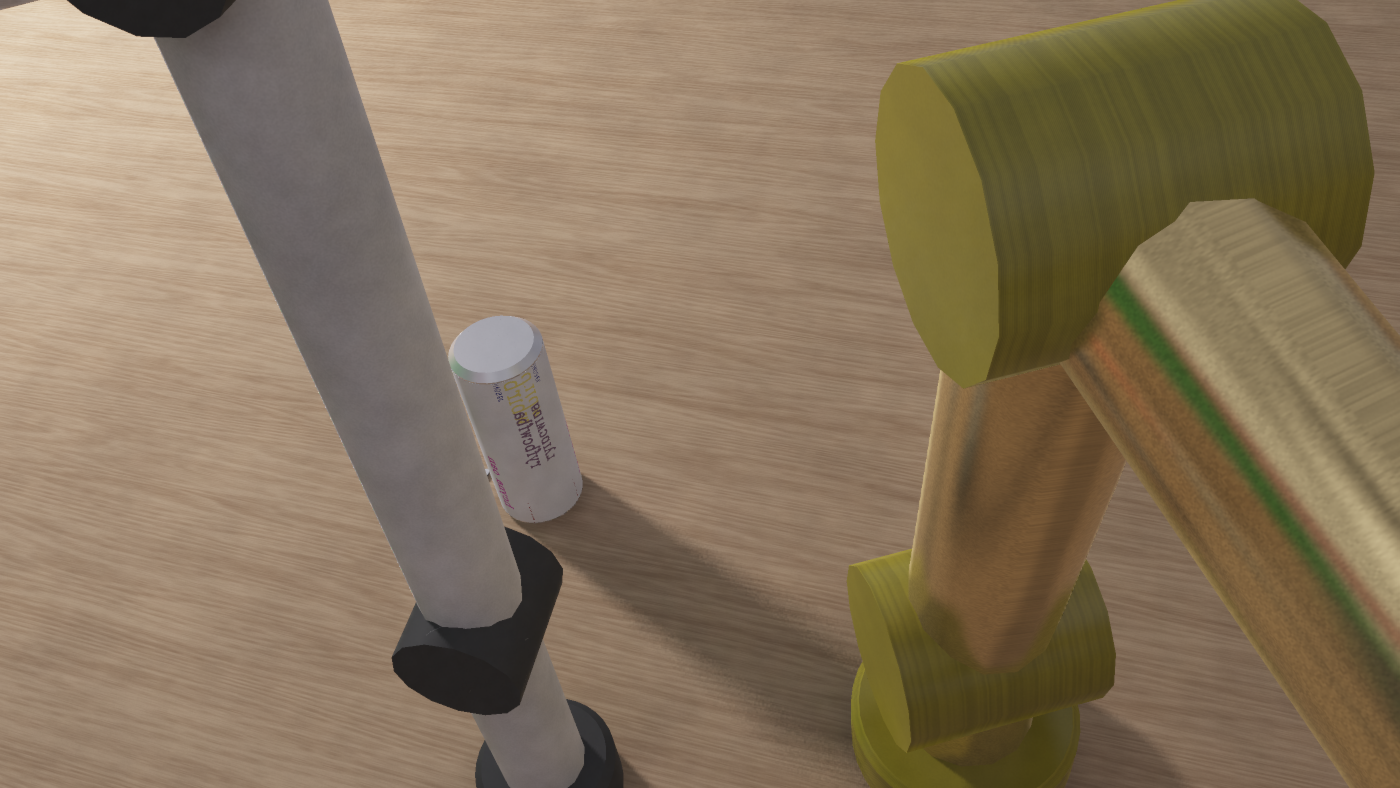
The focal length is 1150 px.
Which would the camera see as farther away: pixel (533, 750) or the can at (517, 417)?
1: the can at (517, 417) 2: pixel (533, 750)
1
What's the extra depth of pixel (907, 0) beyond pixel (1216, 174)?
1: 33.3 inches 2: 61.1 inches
1
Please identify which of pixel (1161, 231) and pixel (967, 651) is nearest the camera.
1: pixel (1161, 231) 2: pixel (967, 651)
1
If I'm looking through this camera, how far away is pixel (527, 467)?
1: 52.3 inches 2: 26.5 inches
2
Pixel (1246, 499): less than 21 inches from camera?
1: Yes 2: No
1
